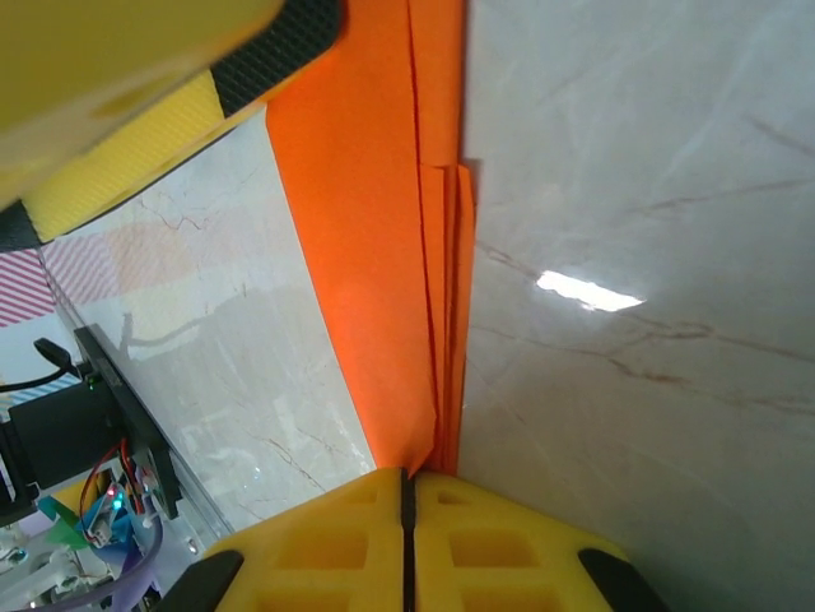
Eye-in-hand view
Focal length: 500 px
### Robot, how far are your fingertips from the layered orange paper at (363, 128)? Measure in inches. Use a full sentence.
The layered orange paper at (363, 128) is located 2.5 in from the end effector's fingertips.

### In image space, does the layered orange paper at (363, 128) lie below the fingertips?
No.

